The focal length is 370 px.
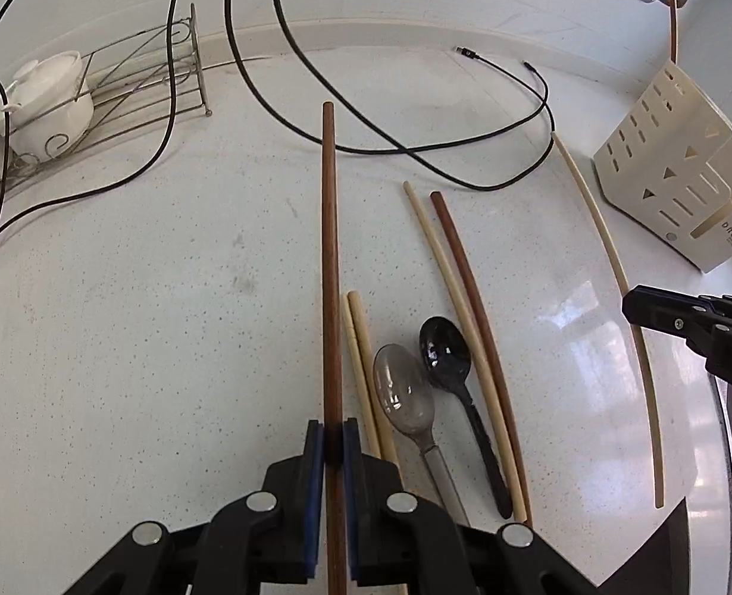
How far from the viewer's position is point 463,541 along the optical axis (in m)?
0.06

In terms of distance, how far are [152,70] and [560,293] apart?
432mm

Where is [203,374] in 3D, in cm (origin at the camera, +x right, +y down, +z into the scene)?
(-9.0, 4.1, 18.6)

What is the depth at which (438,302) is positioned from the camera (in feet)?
0.75

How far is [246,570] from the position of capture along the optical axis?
5.0 centimetres

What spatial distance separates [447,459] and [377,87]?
1.085 ft

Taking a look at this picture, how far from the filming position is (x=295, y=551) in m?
0.06

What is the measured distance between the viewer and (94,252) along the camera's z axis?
8.08 inches

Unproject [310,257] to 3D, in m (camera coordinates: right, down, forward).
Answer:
(-0.034, -0.025, 0.227)

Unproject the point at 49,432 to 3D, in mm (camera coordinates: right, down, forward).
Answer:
(-194, 76, 150)

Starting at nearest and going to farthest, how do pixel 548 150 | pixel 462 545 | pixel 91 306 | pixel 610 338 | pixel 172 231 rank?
pixel 462 545
pixel 91 306
pixel 172 231
pixel 610 338
pixel 548 150

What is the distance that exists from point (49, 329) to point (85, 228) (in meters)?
0.08

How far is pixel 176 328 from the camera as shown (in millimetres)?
194

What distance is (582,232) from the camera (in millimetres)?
285

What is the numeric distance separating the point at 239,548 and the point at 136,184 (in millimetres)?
273

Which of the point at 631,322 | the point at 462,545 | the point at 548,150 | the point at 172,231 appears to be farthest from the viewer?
the point at 548,150

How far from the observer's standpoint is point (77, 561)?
0.394 feet

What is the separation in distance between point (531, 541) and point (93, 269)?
0.897ft

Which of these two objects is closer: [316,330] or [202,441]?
[202,441]

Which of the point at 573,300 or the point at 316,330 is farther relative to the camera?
the point at 573,300

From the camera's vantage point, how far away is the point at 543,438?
7.92 inches

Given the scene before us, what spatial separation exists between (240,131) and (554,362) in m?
0.30

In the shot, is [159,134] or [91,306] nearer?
[91,306]
